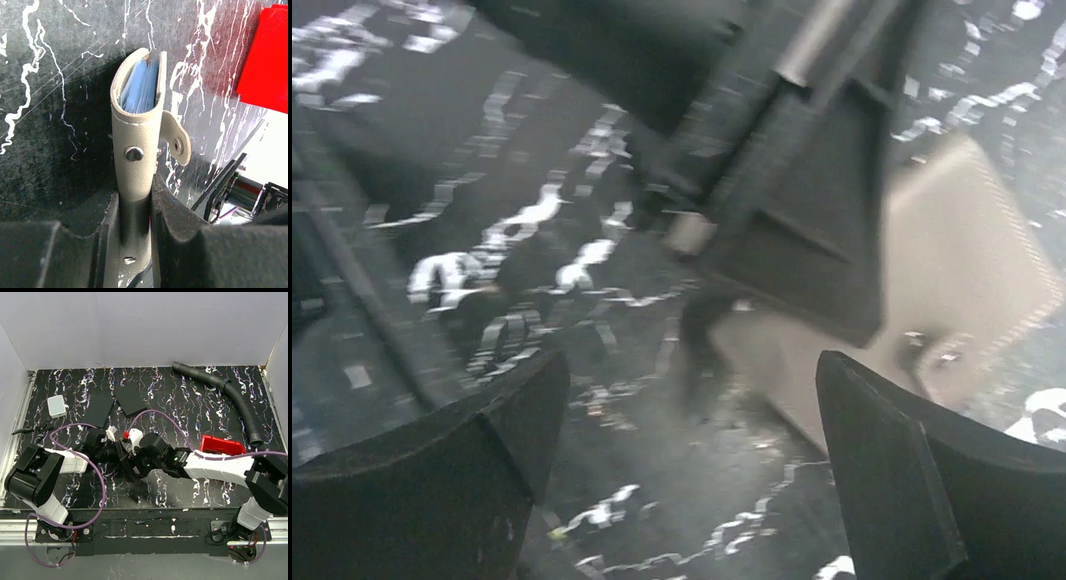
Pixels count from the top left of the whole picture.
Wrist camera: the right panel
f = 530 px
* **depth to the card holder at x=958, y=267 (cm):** 17
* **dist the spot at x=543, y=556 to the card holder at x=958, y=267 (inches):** 9
